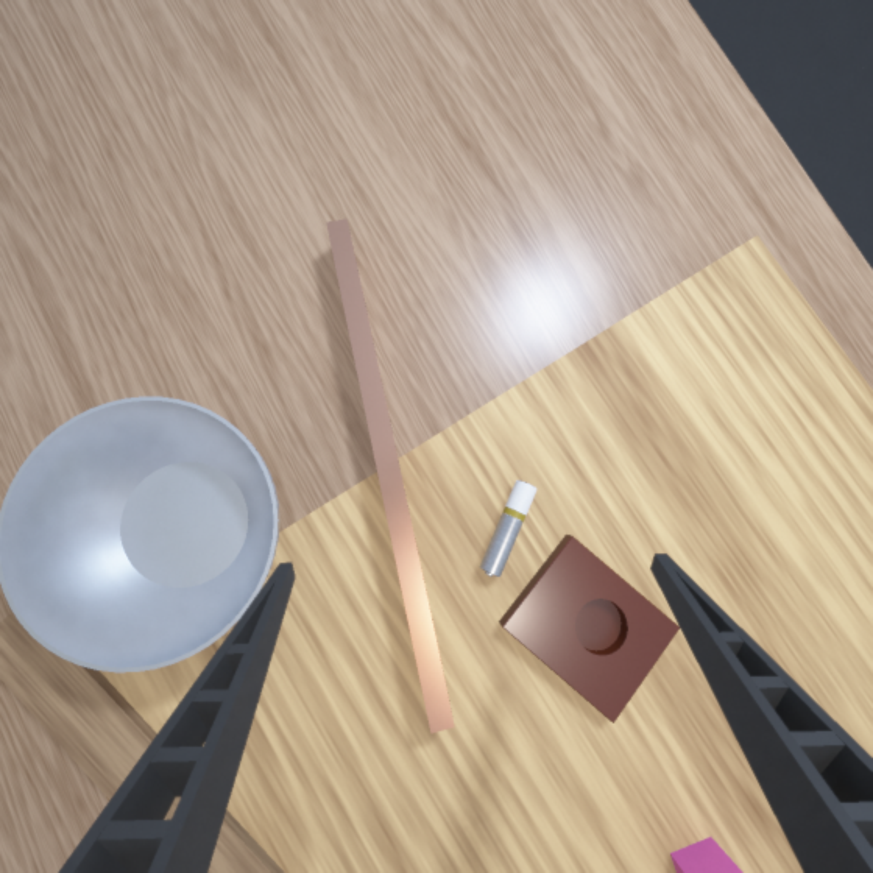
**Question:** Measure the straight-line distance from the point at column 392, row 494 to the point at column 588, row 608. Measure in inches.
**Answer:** 4.2 inches.

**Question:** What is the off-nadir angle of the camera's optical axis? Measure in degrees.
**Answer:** 9°.

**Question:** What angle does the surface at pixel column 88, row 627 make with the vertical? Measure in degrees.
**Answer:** 28°.

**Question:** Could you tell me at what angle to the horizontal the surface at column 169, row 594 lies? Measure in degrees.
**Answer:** 42°.

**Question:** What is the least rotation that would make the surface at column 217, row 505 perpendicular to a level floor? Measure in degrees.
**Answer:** 90°.

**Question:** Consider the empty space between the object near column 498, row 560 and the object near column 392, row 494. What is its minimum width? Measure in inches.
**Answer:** 1.0 inches.

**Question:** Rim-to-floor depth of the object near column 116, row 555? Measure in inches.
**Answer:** 1.3 inches.

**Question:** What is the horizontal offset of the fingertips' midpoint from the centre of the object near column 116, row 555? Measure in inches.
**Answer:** 4.6 inches.

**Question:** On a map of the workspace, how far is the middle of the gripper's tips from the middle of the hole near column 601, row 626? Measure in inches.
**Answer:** 3.1 inches.

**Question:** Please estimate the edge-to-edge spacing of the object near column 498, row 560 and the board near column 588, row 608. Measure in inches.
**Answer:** 0.5 inches.

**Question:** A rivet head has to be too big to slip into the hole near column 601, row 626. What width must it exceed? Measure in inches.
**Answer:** 1.0 inches.

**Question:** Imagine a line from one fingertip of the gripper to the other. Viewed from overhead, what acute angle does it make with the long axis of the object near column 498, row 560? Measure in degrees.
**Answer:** 64°.

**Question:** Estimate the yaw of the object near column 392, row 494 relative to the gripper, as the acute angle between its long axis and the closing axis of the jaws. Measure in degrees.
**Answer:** 79°.

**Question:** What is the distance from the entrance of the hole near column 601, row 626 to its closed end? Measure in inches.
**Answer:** 0.3 inches.

